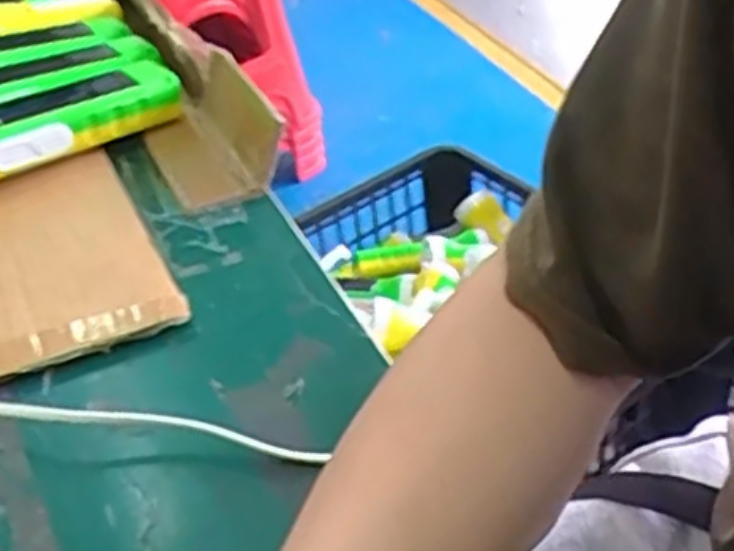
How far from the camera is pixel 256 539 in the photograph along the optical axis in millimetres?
375

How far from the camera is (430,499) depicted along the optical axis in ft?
0.993

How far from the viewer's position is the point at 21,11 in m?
0.684

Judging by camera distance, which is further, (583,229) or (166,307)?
(166,307)

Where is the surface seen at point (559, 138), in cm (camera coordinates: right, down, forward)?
(6.8, -4.8, 33.1)

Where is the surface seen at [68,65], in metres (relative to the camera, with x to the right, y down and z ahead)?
(-0.186, -0.131, 0.615)

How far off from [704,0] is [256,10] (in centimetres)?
149.4

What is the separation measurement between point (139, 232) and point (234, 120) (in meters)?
0.112

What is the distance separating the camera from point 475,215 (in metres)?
1.124

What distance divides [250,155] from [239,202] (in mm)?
35

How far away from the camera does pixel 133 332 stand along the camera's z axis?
46.1 centimetres

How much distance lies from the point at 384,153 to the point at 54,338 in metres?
1.620

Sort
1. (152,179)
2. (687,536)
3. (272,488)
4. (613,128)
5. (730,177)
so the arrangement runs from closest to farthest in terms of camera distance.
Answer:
(730,177)
(613,128)
(272,488)
(687,536)
(152,179)

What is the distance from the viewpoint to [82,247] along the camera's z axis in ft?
1.676

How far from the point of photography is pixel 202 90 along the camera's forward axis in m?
0.623

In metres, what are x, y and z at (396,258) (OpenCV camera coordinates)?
(0.036, -0.020, 1.095)

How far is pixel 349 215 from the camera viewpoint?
1135 millimetres

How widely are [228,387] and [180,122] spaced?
24.0 cm

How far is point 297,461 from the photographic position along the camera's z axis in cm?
39.9

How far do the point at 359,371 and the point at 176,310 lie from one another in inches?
3.90

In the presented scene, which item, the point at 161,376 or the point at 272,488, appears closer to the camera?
the point at 272,488

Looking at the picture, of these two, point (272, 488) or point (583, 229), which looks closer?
point (583, 229)

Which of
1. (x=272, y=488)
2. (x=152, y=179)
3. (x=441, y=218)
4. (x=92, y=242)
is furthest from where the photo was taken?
(x=441, y=218)
